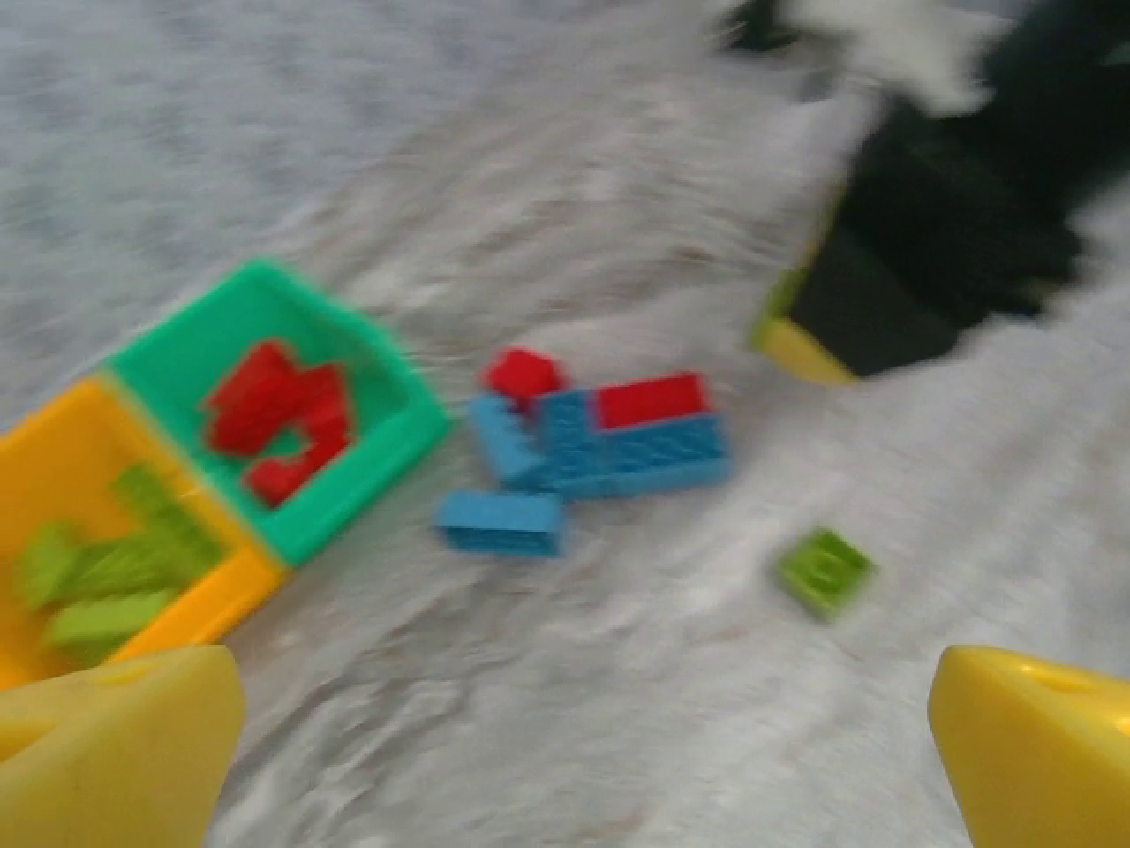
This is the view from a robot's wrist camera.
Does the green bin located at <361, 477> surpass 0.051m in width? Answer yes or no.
Yes

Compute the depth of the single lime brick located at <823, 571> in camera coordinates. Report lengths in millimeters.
Approximately 319mm.

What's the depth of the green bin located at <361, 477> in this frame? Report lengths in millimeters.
Approximately 377mm.

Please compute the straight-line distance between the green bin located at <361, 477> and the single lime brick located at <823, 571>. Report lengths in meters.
About 0.242m, straight-line.

